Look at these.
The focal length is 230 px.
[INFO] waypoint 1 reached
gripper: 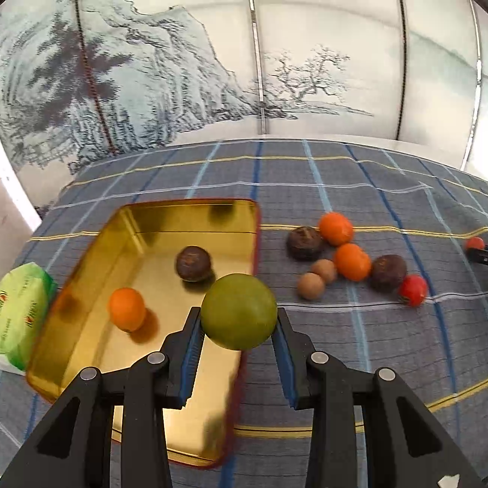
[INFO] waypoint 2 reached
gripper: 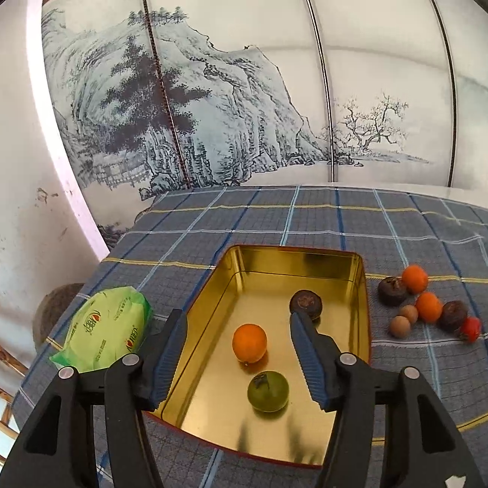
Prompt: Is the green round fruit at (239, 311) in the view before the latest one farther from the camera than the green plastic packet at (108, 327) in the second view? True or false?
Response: False

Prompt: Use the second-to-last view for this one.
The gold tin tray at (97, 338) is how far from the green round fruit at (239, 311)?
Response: 18.4cm

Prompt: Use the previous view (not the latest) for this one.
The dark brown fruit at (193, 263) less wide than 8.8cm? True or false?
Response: True

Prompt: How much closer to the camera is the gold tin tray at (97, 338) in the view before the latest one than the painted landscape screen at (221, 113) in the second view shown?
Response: 42.1cm

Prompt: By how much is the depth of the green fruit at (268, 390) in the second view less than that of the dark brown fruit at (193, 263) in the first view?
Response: 5.6cm

